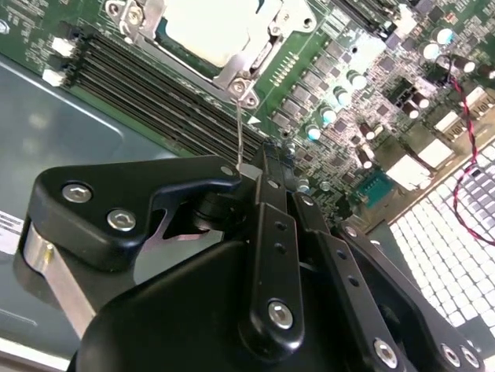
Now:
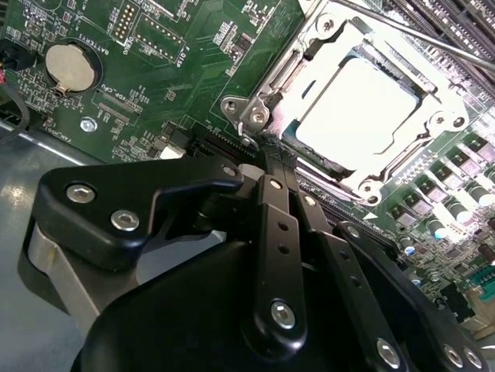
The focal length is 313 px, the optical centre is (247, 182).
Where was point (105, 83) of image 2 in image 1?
out of view
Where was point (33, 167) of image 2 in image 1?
out of view
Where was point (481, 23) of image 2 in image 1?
out of view
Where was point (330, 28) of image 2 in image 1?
out of view
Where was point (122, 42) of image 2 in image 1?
out of view
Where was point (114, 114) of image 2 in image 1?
[21, 17]
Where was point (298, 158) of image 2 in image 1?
[176, 58]
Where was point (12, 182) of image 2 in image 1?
out of view
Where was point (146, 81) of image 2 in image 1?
out of view
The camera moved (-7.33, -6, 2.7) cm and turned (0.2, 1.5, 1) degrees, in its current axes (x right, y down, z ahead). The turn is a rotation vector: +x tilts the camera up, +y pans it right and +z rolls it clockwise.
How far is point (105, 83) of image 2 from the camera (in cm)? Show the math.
Same point in image 1: out of view, so can't triangulate
Depth ≈ 14.0 cm
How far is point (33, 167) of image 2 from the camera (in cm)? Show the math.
Same point in image 1: out of view, so can't triangulate
Depth ≈ 14.0 cm
